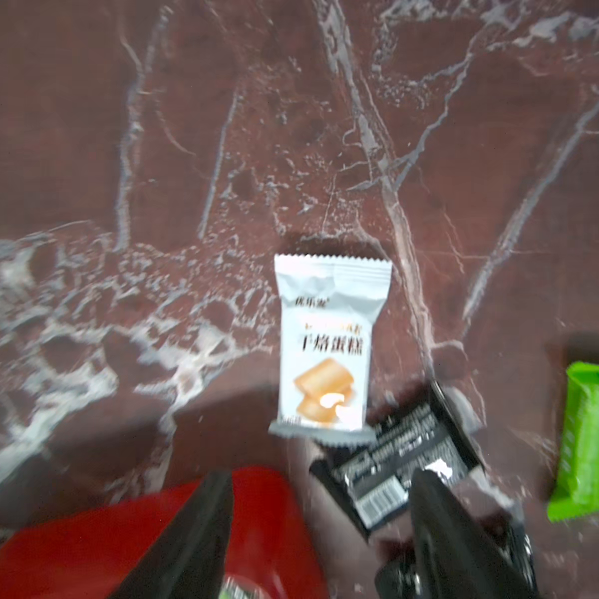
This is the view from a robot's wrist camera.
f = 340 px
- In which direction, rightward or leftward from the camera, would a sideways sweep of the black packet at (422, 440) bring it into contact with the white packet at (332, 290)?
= leftward
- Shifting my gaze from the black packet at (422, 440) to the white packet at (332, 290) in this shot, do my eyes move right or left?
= left
